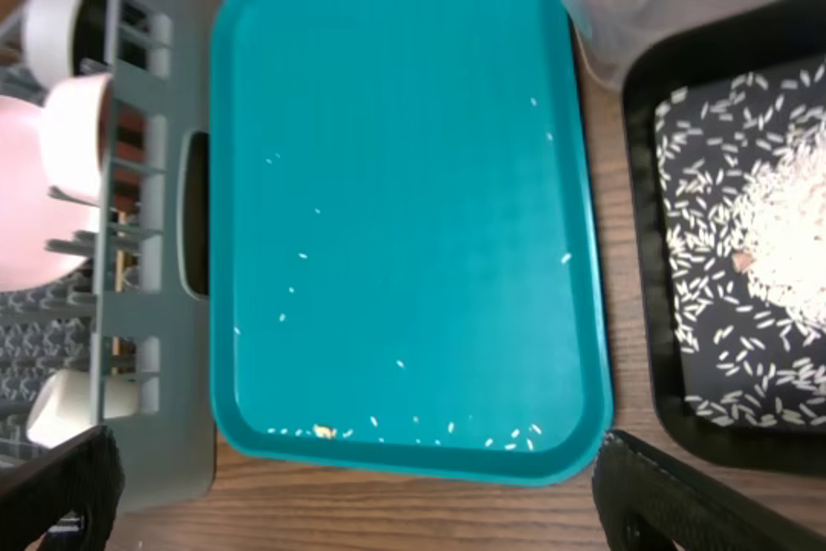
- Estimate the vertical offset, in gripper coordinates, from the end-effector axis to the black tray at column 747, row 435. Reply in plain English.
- In the end effector's frame, the vertical correction needed to align with the black tray at column 747, row 435 is 8.4 cm down.
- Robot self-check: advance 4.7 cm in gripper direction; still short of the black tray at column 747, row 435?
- yes
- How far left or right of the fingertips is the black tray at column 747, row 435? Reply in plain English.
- Compared with the fingertips, the black tray at column 747, row 435 sits off to the side by 17.2 cm to the right.
